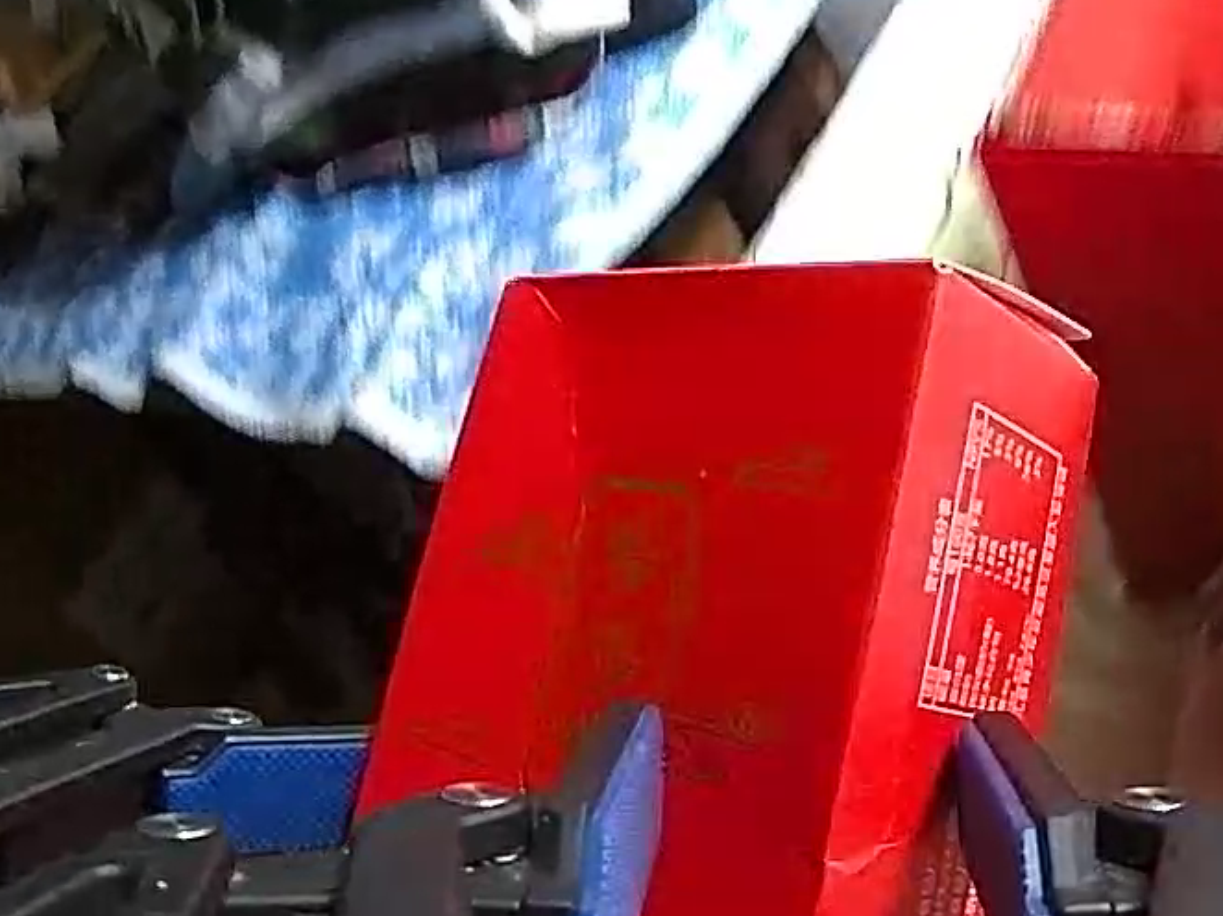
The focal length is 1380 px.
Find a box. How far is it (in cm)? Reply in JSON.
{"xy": [778, 508], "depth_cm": 14.6}
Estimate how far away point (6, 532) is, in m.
1.104
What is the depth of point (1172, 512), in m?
0.268
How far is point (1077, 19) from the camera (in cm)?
24.1
